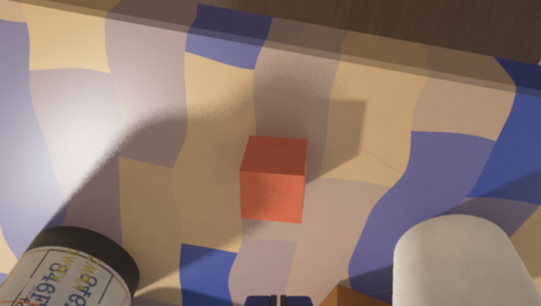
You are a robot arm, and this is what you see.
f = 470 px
What distance along the pointing axis separates the jaws from the cube at column 273, row 179?
Approx. 60 mm
gap between jaw tips and the spot at column 159, row 262?
Approx. 146 mm
Project the fingertip-to-spot at column 0, row 268 vector onto the approach axis: how long is it?
Approx. 126 mm
how far do the fingers have to go forward to get to the spot at column 485, row 264
Approx. 52 mm
how far to strafe and how far to raise or lower to aim at the cube at column 273, row 179
Left by 2 mm, then up by 8 mm
